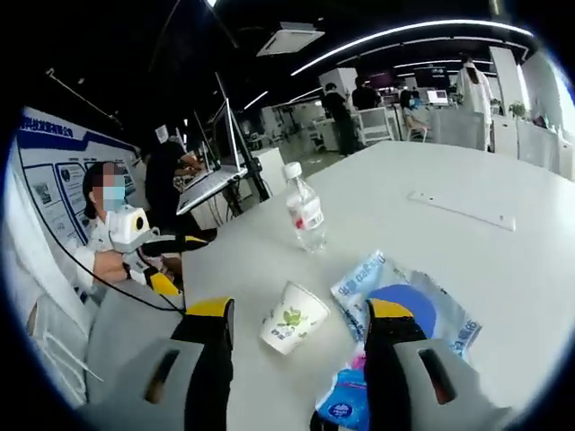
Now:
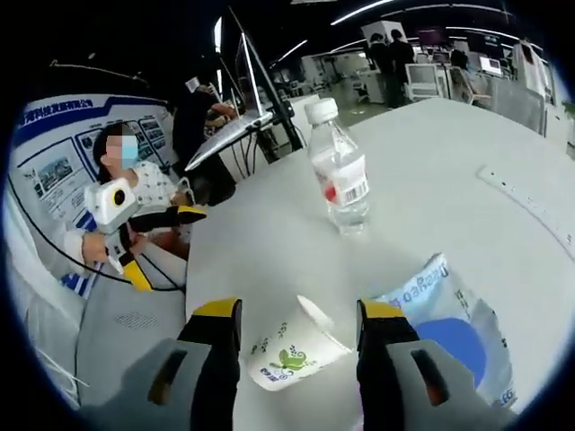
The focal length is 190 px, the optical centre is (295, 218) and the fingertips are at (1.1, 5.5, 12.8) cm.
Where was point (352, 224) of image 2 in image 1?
[315, 243]
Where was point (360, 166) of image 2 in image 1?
[317, 204]
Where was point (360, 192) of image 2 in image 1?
[318, 220]
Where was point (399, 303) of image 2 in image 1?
[354, 282]
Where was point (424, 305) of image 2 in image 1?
[373, 281]
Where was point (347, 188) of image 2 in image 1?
[309, 218]
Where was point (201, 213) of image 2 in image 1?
[203, 242]
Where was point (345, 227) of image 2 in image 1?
[310, 247]
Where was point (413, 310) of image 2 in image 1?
[366, 285]
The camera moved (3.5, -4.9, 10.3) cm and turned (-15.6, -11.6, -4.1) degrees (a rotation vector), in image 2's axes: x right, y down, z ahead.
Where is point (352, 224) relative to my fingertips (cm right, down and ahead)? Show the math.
Same point in image 1: (315, 243)
Lens distortion: small
With the camera's turn undone = (315, 243) rotated by (15.6, 11.6, 4.1) degrees = (355, 194)
Parallax in y = 194 − 224 = -30 px
Pixels from centre = 194 − 218 = -24 px
Depth = (focal length × move down − pixels from centre × move ahead) ÷ parallax = (190 × (-4.9) − (-24) × 10.3) ÷ (-30) = (-931 − (-247.2)) ÷ (-30) = -683.8 ÷ (-30) = 22.8 cm
Right of the camera ≈ 7.1 cm
Down from the camera ≈ 0.7 cm
Offset = (right, down, depth) − fingertips = (7.1, 0.7, 22.8) − (1.1, 5.5, 12.8) = (6.0, -4.8, 10.0) cm
Between the fingers? no
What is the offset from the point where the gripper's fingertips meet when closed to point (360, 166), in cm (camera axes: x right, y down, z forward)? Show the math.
Same point in image 1: (317, 204)
Lens distortion: too large to triangulate
Depth ≈ 18.6 cm
Right of the camera ≈ 6.9 cm
Down from the camera ≈ -5.4 cm
Offset = (right, down, depth) − fingertips = (6.9, -5.4, 18.6) − (1.1, 5.5, 12.8) = (5.8, -10.9, 5.8) cm
Between the fingers? no
